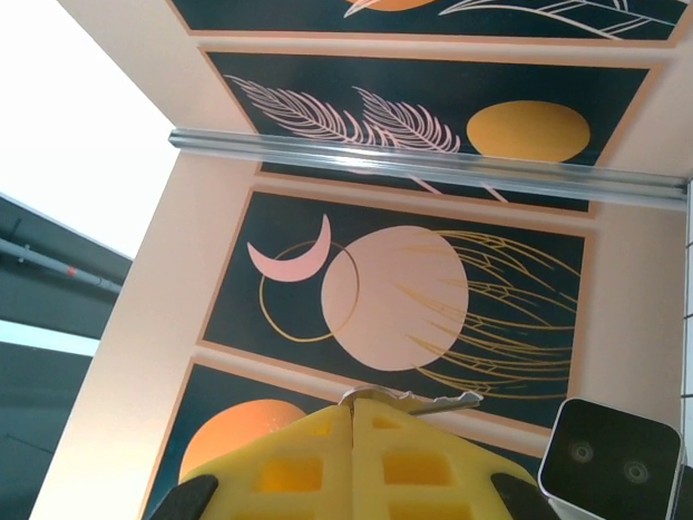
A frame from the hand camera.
Compare the depth of the spot at pixel 555,121 and the spot at pixel 162,114. Which is farther? Answer in a sentence.

Between the spot at pixel 162,114 and the spot at pixel 555,121, the one that lies farther from the camera is the spot at pixel 162,114.

Compare the depth of the spot at pixel 399,478 and the spot at pixel 633,167. Which is farther? Answer in a sentence.

Between the spot at pixel 633,167 and the spot at pixel 399,478, the one that lies farther from the camera is the spot at pixel 633,167.

Compare the depth of the spot at pixel 595,143 and the spot at pixel 87,294. Which is farther? Answer in a sentence.

Between the spot at pixel 87,294 and the spot at pixel 595,143, the one that lies farther from the camera is the spot at pixel 87,294.

